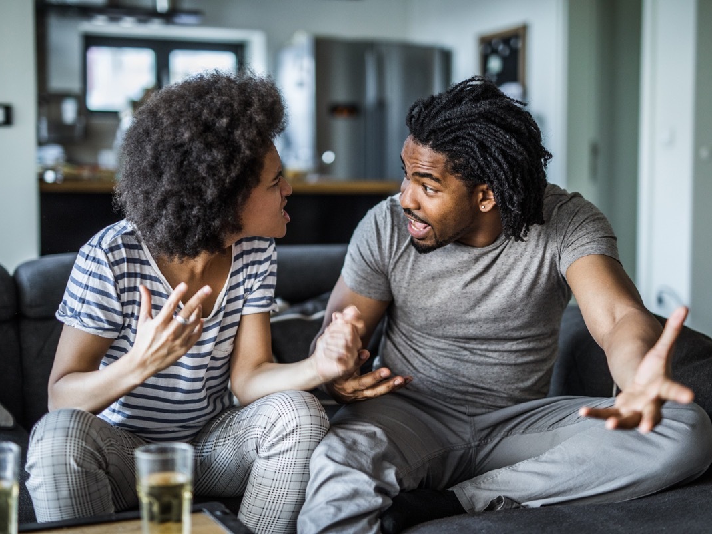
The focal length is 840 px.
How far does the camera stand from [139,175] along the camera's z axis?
1456mm

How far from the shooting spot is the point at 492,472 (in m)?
1.57

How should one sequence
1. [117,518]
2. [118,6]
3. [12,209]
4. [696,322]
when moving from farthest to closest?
[118,6], [696,322], [12,209], [117,518]

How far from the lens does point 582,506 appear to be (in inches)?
58.2

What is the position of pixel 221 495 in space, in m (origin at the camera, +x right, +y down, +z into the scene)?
(-0.25, 0.43, 1.58)

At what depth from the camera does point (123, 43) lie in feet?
22.6

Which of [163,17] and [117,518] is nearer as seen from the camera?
[117,518]

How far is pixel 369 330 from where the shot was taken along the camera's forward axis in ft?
6.01

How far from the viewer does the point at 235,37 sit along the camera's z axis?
23.2ft

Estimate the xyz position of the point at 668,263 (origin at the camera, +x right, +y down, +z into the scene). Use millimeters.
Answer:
(1676, -20, 4481)

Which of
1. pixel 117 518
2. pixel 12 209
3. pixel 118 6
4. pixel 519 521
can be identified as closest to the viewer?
pixel 117 518

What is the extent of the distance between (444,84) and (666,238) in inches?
105

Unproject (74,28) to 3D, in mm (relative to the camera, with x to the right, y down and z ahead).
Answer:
(-2241, -1899, 6637)

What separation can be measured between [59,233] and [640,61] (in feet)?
12.8

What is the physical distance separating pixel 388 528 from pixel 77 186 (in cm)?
305

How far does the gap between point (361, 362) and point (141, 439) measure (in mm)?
422

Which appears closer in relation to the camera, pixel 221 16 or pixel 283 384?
pixel 283 384

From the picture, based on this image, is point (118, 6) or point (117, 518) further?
point (118, 6)

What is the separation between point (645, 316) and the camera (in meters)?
1.43

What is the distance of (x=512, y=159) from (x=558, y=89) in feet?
12.9

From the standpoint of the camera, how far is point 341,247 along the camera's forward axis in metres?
2.60

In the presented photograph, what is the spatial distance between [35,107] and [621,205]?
3.85m

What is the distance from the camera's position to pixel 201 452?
1.55 meters
